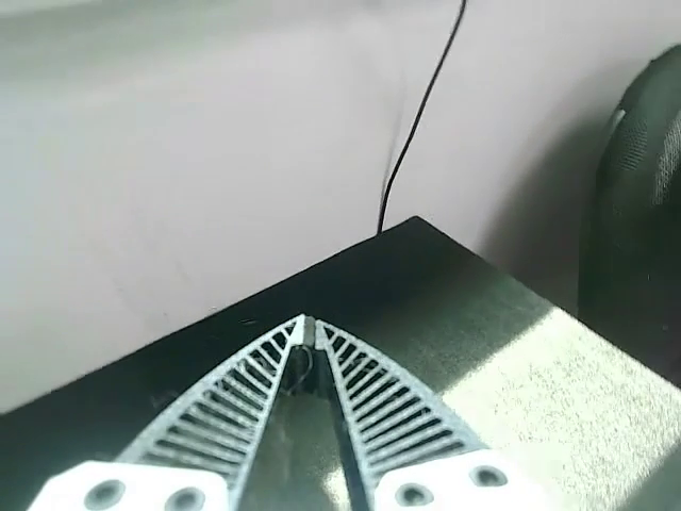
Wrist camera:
The range from the camera to the spot at (526, 245) is 0.610 m.
From the camera's viewpoint, the farther of the spot at (119, 134) and the spot at (568, 85) is the spot at (568, 85).
The image puts the spot at (259, 28) at a depth of 0.273 m.
Judging by eye, the spot at (125, 241) is 0.306 m from the camera.
The spot at (422, 81) sits 0.364 m from the camera.
